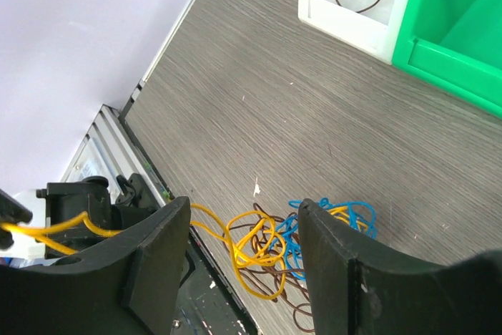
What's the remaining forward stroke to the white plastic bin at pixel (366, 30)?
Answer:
approximately 182 millimetres
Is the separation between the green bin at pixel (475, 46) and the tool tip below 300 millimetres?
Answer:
yes
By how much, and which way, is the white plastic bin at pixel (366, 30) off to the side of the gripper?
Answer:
right by 107 millimetres
